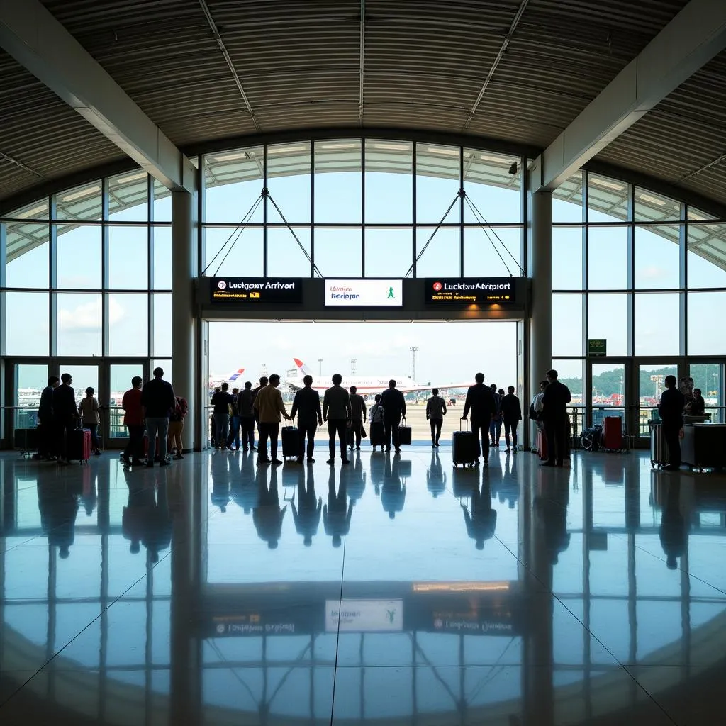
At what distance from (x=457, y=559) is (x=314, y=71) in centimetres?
1186

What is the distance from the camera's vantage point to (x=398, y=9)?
11969 mm

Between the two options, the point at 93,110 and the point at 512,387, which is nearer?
the point at 93,110

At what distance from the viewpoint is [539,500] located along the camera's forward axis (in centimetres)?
894

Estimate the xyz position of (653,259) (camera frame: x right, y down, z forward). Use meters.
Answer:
(7.60, -2.70, 19.47)

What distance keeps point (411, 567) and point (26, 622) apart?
253 centimetres

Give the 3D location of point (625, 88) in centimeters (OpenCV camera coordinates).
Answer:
(458, -478, 1297)

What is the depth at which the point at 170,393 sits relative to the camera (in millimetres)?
13398

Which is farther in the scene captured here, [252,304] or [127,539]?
[252,304]

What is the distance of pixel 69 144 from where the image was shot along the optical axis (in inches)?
671

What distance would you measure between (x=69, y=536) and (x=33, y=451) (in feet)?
41.4

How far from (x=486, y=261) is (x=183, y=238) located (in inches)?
300

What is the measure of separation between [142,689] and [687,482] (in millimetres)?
9671

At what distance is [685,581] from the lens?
4996 millimetres

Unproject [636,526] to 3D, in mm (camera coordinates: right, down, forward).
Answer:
(2611, 1561, 7105)

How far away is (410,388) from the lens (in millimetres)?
57531

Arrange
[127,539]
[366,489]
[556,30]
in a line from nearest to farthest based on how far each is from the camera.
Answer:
[127,539], [366,489], [556,30]

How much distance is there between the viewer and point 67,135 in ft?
54.0

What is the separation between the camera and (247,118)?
17.5 meters

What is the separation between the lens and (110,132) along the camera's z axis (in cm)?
1390

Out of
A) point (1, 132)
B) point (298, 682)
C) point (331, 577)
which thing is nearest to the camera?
point (298, 682)

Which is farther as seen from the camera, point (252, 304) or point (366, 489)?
point (252, 304)

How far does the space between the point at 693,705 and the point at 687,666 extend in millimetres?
448
